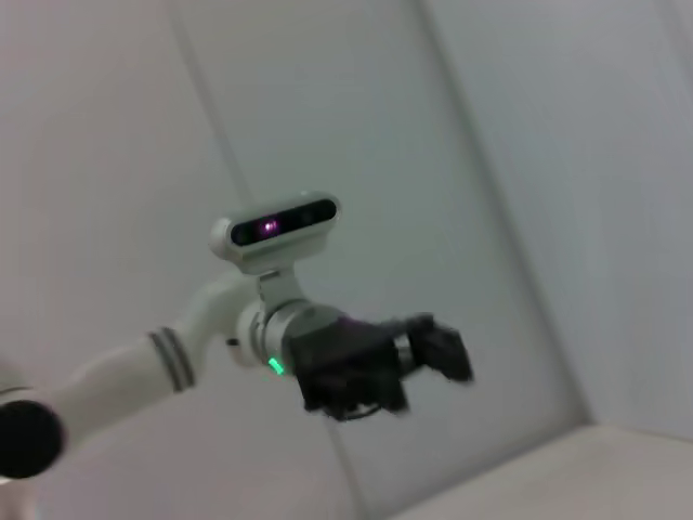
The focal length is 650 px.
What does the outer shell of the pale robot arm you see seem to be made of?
It looks like smooth white plastic or painted metal.
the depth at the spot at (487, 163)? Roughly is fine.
977 mm
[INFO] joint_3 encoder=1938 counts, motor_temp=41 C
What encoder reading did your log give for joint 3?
The log gave an encoder reading of 1938 counts for joint 3.
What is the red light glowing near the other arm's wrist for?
That glowing light is green, not red.
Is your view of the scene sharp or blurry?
It is rather blurry, with soft edges throughout the image.
